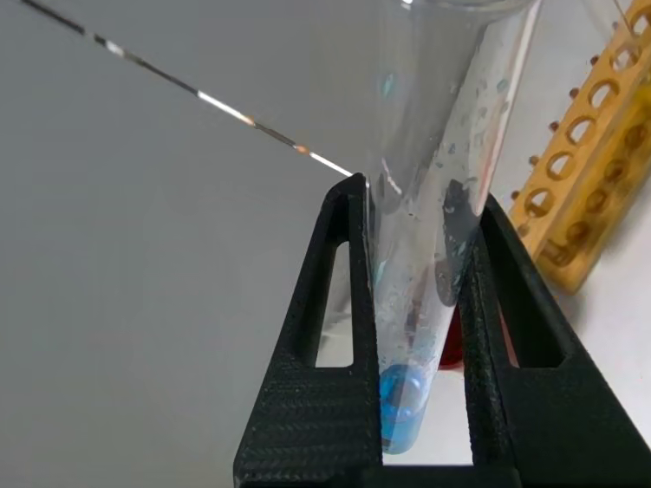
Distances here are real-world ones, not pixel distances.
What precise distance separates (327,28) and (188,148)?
0.524ft

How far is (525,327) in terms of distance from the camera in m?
0.092

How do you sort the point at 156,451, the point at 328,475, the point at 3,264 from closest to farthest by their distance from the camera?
the point at 328,475 → the point at 3,264 → the point at 156,451

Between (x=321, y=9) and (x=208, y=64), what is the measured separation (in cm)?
10.9

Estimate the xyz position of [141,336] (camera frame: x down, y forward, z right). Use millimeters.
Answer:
(84, 529, -167)

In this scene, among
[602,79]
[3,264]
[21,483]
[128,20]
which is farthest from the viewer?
[21,483]

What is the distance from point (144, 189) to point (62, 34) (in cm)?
13.2

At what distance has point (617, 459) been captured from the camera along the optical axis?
66 mm

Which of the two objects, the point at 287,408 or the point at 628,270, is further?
the point at 628,270

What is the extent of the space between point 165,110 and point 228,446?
0.386 m

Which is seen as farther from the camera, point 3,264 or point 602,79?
point 3,264

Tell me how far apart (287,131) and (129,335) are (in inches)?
9.19

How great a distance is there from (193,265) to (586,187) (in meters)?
0.349

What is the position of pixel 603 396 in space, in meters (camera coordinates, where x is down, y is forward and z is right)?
(0.020, 0.074, 0.037)

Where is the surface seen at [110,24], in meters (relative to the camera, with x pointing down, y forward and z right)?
(-0.159, 0.405, -0.155)

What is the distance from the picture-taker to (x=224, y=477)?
0.661 metres

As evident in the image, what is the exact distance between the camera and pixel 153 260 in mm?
502

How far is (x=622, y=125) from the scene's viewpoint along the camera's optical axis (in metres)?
0.431

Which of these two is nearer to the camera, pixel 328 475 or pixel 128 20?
pixel 328 475

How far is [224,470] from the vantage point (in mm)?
657

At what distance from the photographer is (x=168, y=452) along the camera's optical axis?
1.978ft

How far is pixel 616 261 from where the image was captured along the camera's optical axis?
42.2 centimetres

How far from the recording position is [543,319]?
3.44 inches
